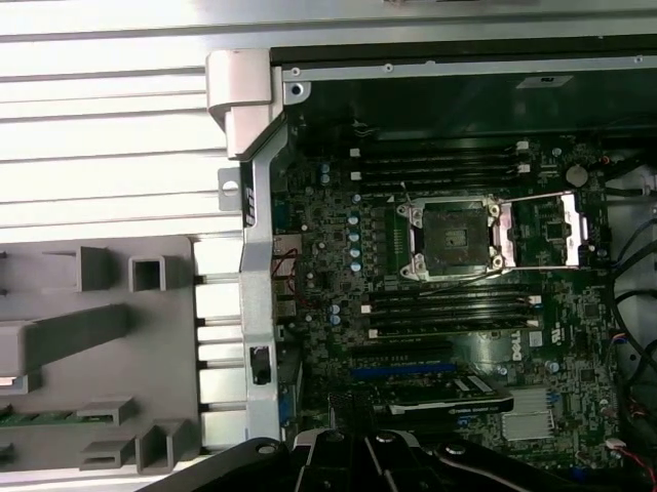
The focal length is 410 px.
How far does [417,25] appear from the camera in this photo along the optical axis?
1.291ft

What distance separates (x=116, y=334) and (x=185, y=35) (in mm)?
287

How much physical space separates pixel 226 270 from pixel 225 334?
6.0 cm

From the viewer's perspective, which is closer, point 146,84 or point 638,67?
point 638,67

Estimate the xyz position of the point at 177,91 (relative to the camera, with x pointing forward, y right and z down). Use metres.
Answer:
(0.386, -0.142, -0.151)

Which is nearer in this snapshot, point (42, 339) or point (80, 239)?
point (42, 339)

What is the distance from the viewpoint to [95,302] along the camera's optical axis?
0.372m

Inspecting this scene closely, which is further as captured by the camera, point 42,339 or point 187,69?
point 187,69

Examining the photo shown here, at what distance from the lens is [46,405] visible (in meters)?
0.368

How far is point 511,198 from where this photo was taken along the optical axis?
14.44 inches

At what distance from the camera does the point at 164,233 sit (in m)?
0.381

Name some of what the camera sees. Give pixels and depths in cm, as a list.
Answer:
- fixture plate (104, 338): 33.9 cm
- motherboard socket (452, 237): 36.4 cm

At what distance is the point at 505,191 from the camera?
14.43 inches

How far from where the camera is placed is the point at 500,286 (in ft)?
1.192

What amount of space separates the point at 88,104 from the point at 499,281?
417mm

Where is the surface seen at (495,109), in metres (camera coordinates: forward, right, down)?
(0.292, 0.122, -0.102)

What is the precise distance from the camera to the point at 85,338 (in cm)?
31.0

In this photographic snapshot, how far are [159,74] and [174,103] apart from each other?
31mm
